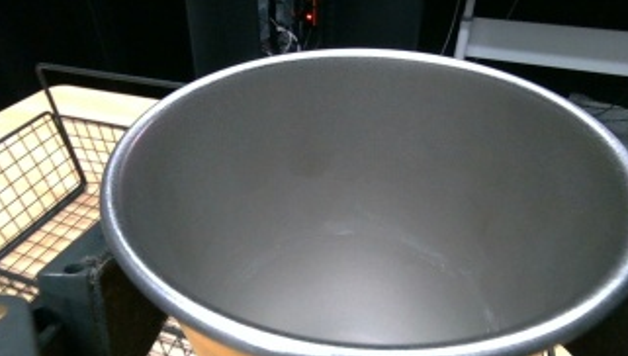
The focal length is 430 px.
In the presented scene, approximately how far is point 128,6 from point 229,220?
1.508m

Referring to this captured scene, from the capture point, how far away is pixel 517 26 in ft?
5.063

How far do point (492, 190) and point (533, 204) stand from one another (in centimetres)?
1.1

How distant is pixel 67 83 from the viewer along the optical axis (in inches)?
51.51

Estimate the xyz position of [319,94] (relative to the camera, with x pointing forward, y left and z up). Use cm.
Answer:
(10.9, -0.1, 2.1)

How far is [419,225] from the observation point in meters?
0.121

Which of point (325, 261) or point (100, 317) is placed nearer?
point (100, 317)

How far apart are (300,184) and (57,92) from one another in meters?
0.561

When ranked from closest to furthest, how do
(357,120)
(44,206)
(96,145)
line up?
(357,120), (44,206), (96,145)

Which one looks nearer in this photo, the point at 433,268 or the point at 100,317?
the point at 100,317

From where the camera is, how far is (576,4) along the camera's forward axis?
173.0cm

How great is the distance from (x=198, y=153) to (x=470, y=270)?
0.242 ft

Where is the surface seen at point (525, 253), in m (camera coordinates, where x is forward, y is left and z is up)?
(0.091, -0.046, -0.016)

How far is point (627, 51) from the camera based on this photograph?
4.814ft

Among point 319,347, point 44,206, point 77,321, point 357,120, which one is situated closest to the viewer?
point 319,347

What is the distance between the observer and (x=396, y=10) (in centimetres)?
149.9

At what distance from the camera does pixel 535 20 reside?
1818 millimetres

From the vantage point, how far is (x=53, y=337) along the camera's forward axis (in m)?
0.064

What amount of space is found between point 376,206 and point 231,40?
1493mm

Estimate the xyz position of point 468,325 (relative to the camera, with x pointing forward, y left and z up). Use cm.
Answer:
(10.5, -3.9, -3.7)

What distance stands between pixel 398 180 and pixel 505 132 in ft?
0.109

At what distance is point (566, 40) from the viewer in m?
1.510
